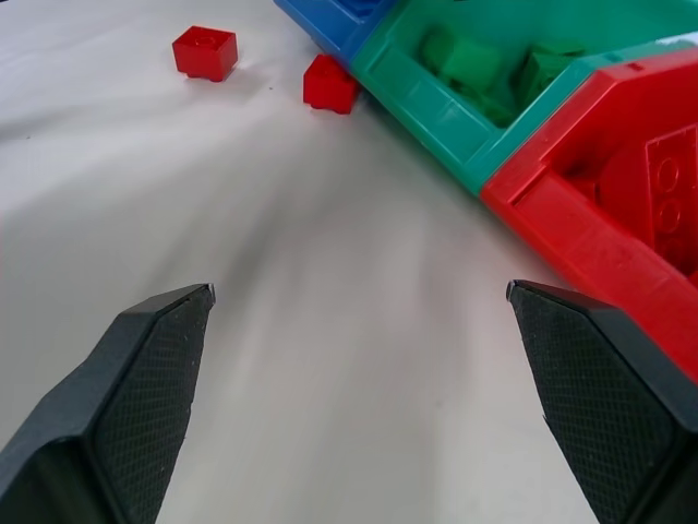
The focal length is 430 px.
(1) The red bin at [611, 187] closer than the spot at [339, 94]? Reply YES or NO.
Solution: YES
